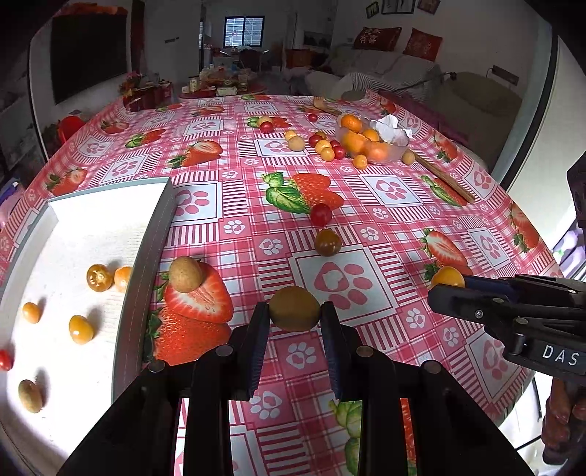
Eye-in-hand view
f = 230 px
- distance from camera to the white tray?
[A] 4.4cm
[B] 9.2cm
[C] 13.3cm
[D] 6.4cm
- [C]
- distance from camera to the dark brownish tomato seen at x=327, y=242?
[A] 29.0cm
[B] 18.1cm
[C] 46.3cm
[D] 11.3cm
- [B]
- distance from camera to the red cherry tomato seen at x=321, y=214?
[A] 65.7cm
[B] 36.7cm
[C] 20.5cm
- [C]
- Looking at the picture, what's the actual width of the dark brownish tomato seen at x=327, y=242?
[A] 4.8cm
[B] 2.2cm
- [B]
